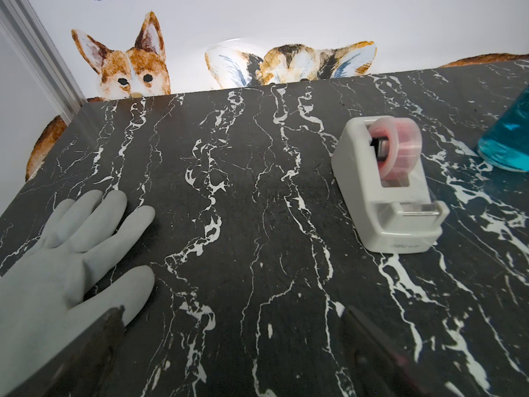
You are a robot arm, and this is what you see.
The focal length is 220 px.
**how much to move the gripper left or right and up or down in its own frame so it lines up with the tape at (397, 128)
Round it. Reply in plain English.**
Go 13 cm to the right and 5 cm up.

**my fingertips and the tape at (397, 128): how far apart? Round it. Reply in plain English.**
19 cm away.

